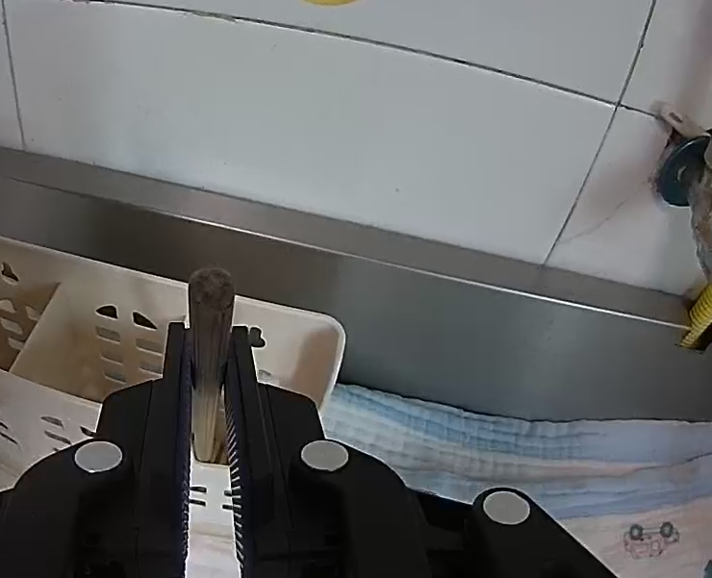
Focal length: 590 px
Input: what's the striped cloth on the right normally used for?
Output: It's normally used for wiping or drying things.
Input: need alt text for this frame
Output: A black gripper holds a wooden stick over a cream plastic basket beside a tiled wall.
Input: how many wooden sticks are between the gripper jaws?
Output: Just one
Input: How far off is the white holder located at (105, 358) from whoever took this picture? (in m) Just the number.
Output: 0.282
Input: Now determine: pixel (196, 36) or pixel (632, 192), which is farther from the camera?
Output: pixel (632, 192)
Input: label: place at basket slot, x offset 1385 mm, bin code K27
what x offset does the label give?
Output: The label gives an x offset of 1385 mm.
